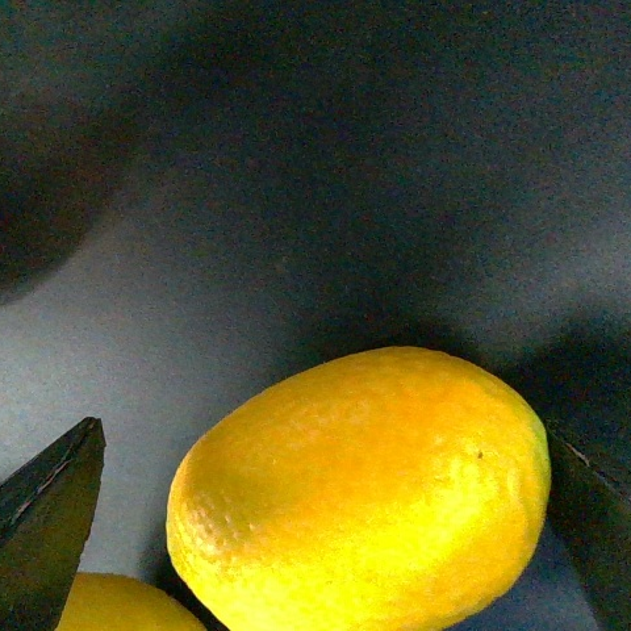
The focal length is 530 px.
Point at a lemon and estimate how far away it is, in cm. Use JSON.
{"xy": [362, 485], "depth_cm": 8.3}
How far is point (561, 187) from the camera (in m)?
0.106
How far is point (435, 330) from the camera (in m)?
0.118
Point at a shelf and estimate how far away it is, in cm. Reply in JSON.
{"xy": [312, 199], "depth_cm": 12.7}
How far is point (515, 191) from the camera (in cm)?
11.0
